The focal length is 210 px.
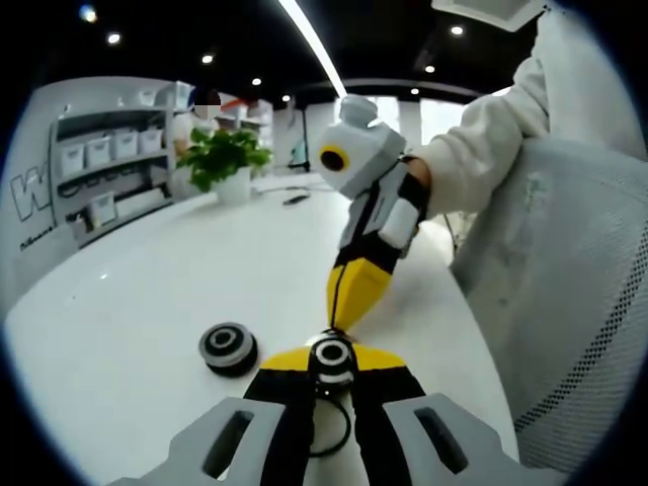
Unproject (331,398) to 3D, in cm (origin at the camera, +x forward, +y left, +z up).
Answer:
(10.7, -0.2, -9.0)

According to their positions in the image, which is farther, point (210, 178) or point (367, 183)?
point (210, 178)

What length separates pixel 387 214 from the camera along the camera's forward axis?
14.1 cm

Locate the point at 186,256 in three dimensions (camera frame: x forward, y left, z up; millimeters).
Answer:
(309, 241, -13)

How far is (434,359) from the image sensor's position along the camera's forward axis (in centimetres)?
12.5

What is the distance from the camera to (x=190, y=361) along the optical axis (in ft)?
0.411

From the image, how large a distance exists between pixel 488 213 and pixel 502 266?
0.072m

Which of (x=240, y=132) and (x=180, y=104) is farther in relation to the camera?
(x=180, y=104)

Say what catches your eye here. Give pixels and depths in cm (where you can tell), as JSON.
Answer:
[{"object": "rubber ring", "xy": [331, 338]}, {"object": "ceiling strip light", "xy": [314, 46]}, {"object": "potted plant", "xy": [225, 157], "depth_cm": 61.9}]

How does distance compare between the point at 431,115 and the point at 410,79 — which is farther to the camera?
the point at 431,115

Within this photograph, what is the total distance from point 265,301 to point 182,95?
117.81 inches

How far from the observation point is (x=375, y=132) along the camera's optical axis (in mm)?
157

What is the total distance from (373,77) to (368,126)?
4670mm

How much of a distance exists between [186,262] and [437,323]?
348 millimetres

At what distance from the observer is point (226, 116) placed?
2.581 metres

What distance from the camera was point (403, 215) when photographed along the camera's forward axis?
0.453 feet

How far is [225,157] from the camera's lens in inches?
24.38

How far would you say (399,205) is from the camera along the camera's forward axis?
13.8 cm
